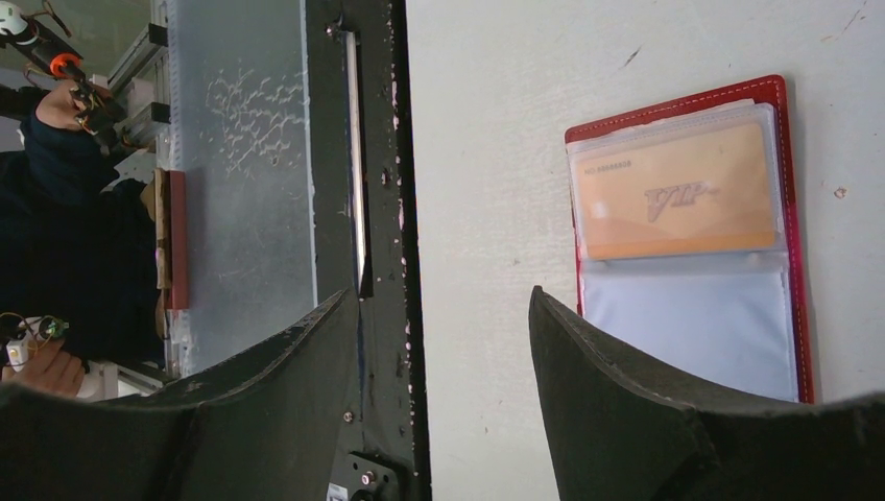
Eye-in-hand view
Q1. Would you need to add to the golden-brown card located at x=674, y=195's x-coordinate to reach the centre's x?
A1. no

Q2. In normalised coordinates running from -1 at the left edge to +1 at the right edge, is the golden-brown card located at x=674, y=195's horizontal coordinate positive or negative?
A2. positive

